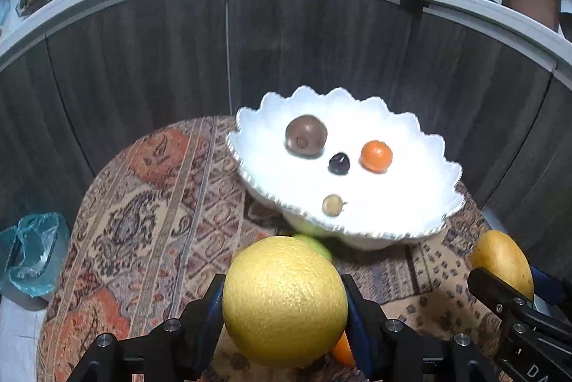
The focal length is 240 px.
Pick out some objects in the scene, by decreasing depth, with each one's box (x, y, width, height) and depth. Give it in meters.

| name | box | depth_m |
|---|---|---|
| orange fruit | [360, 140, 33, 32] | 0.294 |
| brown round fruit | [285, 115, 42, 42] | 0.292 |
| dark purple fruit | [328, 152, 22, 24] | 0.291 |
| white scalloped bowl | [227, 86, 237, 164] | 0.254 |
| small beige fruit | [322, 194, 23, 23] | 0.249 |
| green fruit | [293, 233, 40, 29] | 0.194 |
| orange fruit | [330, 333, 26, 34] | 0.153 |

